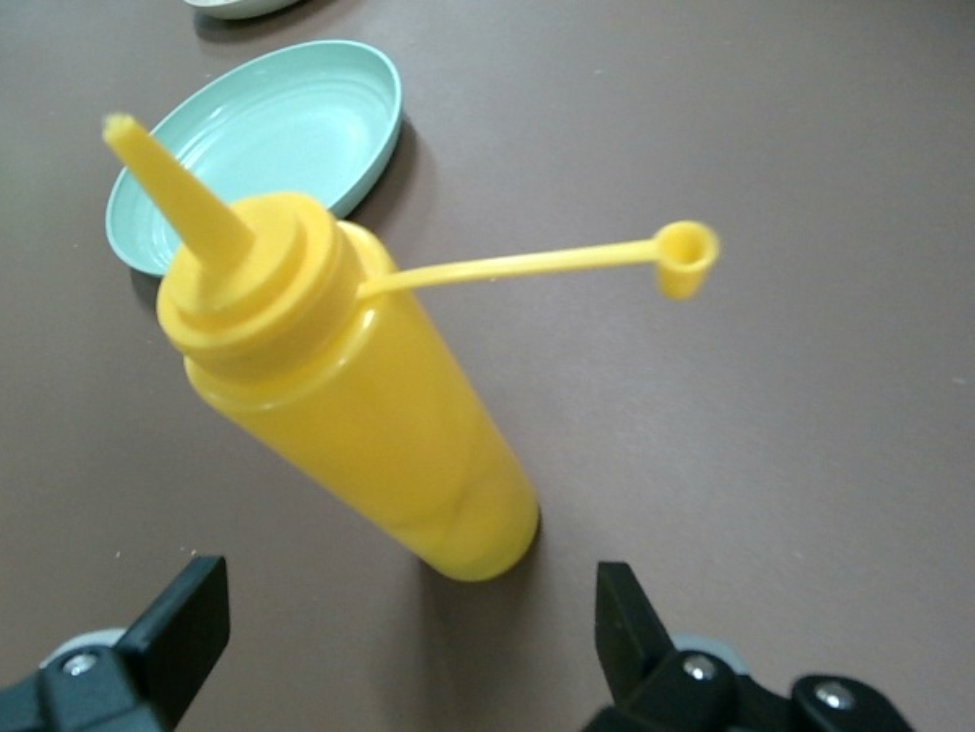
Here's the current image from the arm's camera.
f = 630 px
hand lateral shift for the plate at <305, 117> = 8.8 cm left
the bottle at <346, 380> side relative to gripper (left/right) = Left
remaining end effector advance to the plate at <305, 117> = 27.0 cm
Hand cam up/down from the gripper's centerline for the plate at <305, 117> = Up
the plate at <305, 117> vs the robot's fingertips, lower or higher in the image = Higher
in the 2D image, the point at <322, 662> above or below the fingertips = Below
